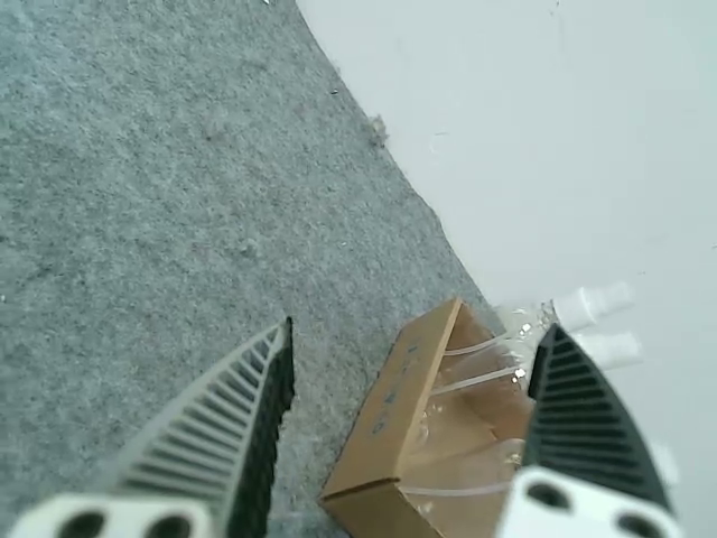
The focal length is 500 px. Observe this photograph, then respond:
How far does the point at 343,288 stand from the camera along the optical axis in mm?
336

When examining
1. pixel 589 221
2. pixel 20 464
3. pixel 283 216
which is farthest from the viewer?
pixel 589 221

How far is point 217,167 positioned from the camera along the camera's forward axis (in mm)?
297

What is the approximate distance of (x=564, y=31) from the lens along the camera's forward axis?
40.9 centimetres

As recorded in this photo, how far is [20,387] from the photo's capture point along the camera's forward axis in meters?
0.17

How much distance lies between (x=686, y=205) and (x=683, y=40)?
0.12m

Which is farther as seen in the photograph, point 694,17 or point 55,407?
point 694,17

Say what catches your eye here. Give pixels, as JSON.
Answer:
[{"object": "box", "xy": [408, 420]}]

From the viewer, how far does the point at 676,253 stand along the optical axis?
16.17 inches

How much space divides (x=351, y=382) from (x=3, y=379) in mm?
176

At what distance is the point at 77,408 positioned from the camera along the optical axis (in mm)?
181

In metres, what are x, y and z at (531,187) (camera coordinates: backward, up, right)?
(-0.460, 0.077, 0.155)

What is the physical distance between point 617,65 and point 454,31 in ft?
0.47

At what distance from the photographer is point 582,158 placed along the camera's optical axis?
0.43 metres

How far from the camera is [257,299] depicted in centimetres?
27.0

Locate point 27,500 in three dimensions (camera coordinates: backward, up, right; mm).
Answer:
(-163, -74, -108)

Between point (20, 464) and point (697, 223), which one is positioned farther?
point (697, 223)

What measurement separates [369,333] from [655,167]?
0.27 metres
